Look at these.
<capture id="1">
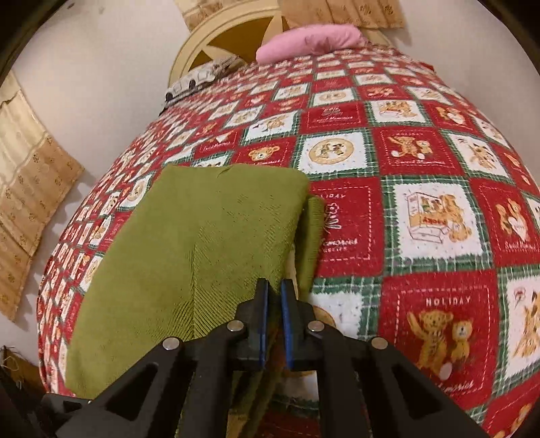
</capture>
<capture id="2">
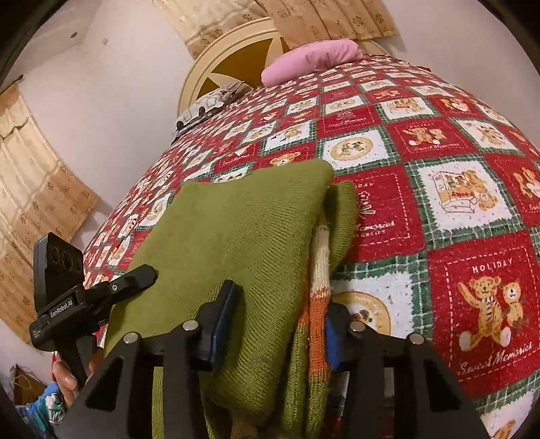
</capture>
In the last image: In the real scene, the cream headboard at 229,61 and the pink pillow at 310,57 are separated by 80.4 cm, point to point.
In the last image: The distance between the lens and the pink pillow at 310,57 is 70.1 cm.
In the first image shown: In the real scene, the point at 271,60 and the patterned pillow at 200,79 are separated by 53.9 cm, point to point.
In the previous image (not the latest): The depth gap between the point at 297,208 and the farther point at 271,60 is 60.9 cm.
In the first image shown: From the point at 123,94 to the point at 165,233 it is 238.7 cm.
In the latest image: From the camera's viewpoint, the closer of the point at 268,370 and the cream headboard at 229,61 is the point at 268,370.
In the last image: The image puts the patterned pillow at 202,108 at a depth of 116.8 cm.
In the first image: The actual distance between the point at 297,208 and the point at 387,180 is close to 9.2 cm.
